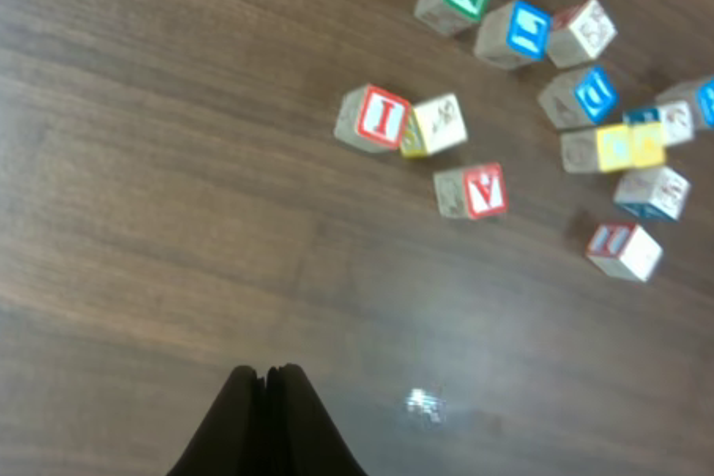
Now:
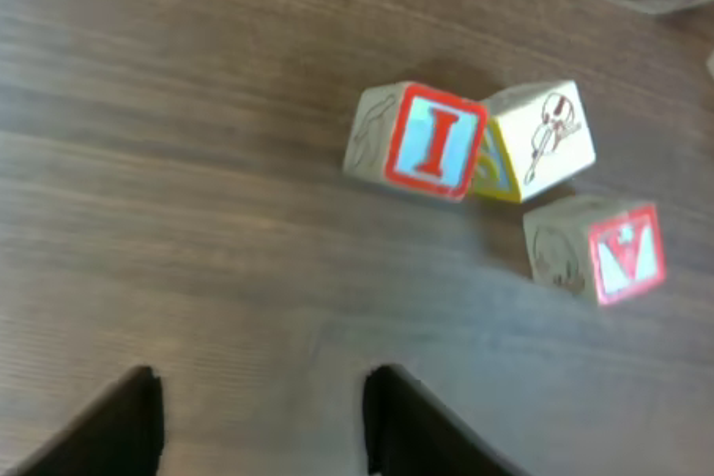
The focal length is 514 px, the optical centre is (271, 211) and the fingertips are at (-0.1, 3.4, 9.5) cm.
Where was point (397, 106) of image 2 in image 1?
[364, 96]
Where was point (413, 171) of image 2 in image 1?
[371, 130]
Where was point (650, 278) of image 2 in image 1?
[498, 206]
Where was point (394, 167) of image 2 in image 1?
[362, 127]
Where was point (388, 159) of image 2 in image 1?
[359, 122]
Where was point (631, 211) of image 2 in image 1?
[486, 166]
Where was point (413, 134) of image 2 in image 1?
[372, 111]
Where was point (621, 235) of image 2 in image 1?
[482, 179]
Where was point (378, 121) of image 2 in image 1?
[354, 107]
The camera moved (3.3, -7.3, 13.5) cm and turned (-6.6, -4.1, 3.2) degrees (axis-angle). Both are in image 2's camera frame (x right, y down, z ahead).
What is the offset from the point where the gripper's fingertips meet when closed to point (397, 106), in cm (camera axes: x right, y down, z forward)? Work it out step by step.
In image 1: (364, 96)
Lens distortion: small
Without the rotation = (364, 96) rotated by (6.6, 4.1, -3.2) degrees = (398, 23)
Shift in y = 23 - 106 = -83 px
Pixels from centre = 23 - 211 = -188 px
Depth = (focal length * move down - pixels from centre * move ahead) / shift = (514 * (-7.3) - (-188) * 13.5) / (-83) = (-3752.2 - (-2538)) / (-83) = -1214.2 / (-83) = 14.6 cm
Right of the camera = (x - centre x) * depth / focal length = (397 - 271) * 14.6 / 514 = 3.6 cm
Down from the camera = (y - centre y) * depth / focal length = (106 - 211) * 14.6 / 514 = -3.0 cm
Offset = (right, down, depth) - fingertips = (3.6, -3.0, 14.6) - (-0.1, 3.4, 9.5) = (3.7, -6.4, 5.1) cm
Would closing now pinch that exact spot? no
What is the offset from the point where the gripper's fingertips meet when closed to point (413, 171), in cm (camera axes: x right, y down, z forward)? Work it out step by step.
In image 1: (371, 130)
Lens distortion: small
Without the rotation = (371, 130) rotated by (6.6, 4.1, -3.2) degrees = (406, 59)
Shift in y = 59 - 171 = -112 px
Pixels from centre = 59 - 211 = -152 px
Depth = (focal length * move down - pixels from centre * move ahead) / shift = (514 * (-7.3) - (-152) * 13.5) / (-112) = (-3752.2 - (-2052)) / (-112) = -1700.2 / (-112) = 15.2 cm
Right of the camera = (x - centre x) * depth / focal length = (413 - 271) * 15.2 / 514 = 4.2 cm
Down from the camera = (y - centre y) * depth / focal length = (171 - 211) * 15.2 / 514 = -1.2 cm
Offset = (right, down, depth) - fingertips = (4.2, -1.2, 15.2) - (-0.1, 3.4, 9.5) = (4.3, -4.6, 5.7) cm
Would closing now pinch that exact spot? no
